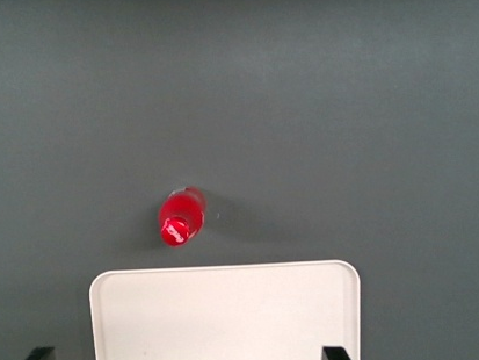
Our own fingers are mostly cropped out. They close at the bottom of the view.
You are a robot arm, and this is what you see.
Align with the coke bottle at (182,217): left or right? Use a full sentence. Aligning the TCP with the coke bottle at (182,217) requires a shift to the left.
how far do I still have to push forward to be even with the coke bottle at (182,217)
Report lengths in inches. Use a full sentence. Along where the gripper points, the separation between its tips and the coke bottle at (182,217) is 12.6 inches.
